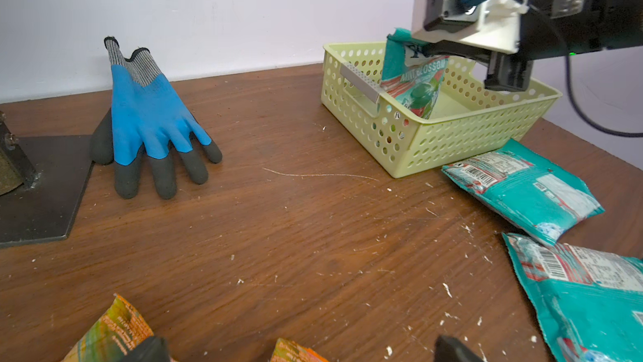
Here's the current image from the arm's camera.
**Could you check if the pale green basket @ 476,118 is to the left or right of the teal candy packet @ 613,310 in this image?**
left

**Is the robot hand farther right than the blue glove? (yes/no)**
yes

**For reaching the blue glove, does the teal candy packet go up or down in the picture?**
up

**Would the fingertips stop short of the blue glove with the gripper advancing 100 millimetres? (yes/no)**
yes

